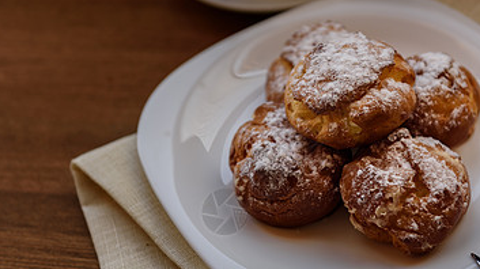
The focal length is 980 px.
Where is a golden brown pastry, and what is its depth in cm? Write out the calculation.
Location: (350, 91)
Opposite edges: (286, 106), (414, 76)
Size in the image = √((414 − 286)² + (106 − 76)²) = 131 px
True size ≈ 6.1 cm
Distance = focal length × true size ÷ size in the image = 980 × 6.1 ÷ 131 = 45.6 cm
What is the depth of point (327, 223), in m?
0.477
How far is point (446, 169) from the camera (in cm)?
44.6
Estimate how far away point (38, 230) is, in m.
0.522
